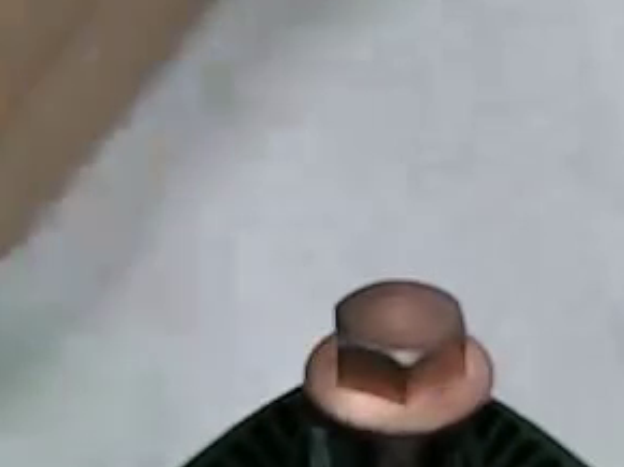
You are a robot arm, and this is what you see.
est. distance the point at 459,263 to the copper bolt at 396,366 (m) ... 0.090
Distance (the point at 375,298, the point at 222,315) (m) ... 0.100
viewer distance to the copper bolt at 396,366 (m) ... 0.115
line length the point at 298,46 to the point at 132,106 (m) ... 0.038
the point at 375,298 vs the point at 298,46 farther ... point at 298,46
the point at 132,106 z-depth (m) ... 0.211
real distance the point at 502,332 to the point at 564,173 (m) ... 0.036
